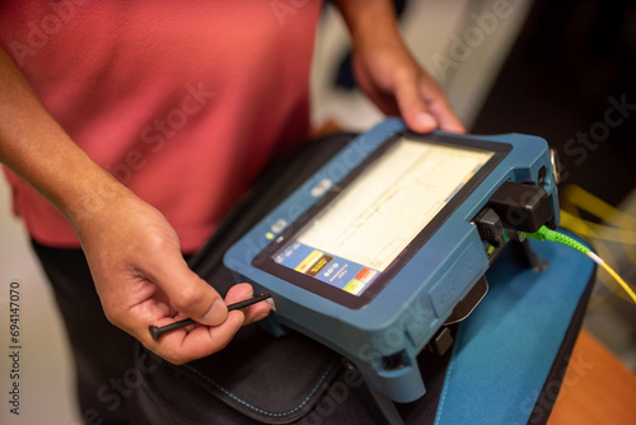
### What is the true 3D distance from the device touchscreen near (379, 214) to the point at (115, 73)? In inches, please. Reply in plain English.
The segment joining the device touchscreen near (379, 214) and the point at (115, 73) has a length of 8.8 inches.

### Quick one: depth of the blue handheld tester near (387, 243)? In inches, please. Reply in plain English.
Measured from the camera, the blue handheld tester near (387, 243) is 16.9 inches away.

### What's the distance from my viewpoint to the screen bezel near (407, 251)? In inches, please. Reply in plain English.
The range from the camera to the screen bezel near (407, 251) is 16.1 inches.

